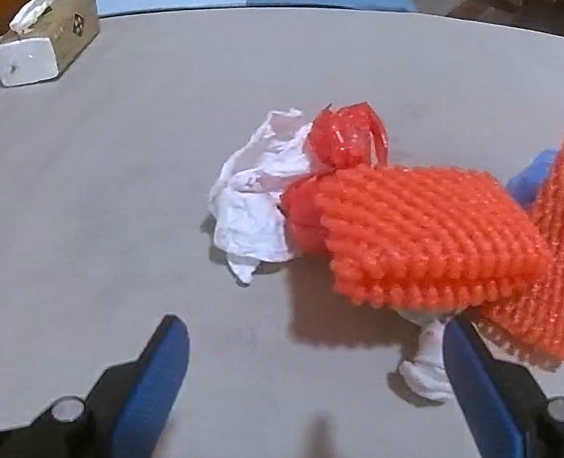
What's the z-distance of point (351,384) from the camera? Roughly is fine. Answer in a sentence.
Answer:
The depth of point (351,384) is 209 millimeters.
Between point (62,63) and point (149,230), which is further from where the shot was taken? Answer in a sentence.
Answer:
As for point (149,230) and point (62,63), the farther away is point (62,63).
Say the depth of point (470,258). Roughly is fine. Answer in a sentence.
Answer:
Point (470,258) sits 178 millimeters from the camera.
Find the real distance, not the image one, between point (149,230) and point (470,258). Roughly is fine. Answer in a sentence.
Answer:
The distance separating point (149,230) and point (470,258) is roughly 195 millimeters.
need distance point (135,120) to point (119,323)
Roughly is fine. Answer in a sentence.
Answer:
In the real scene, point (135,120) and point (119,323) are separated by 192 millimeters, point to point.
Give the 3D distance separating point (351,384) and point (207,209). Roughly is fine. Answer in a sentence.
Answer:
The real-world distance between point (351,384) and point (207,209) is approximately 145 millimeters.
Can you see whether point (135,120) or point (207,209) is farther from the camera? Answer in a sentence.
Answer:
In terms of distance to the camera, between point (135,120) and point (207,209) the larger belongs to point (135,120).
